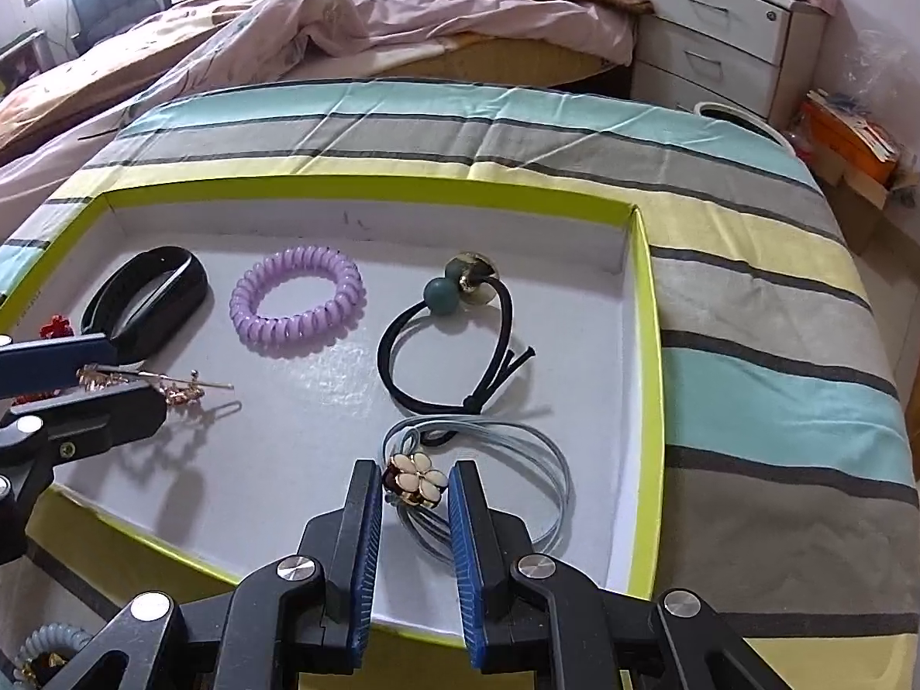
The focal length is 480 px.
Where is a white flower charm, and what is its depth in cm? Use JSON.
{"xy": [411, 478], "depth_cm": 12.3}
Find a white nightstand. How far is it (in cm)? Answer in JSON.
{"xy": [717, 37], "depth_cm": 71.1}
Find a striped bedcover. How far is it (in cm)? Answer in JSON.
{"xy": [790, 499], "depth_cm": 11.3}
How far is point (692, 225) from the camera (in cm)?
19.5
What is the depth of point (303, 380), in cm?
16.4
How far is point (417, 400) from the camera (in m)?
0.15
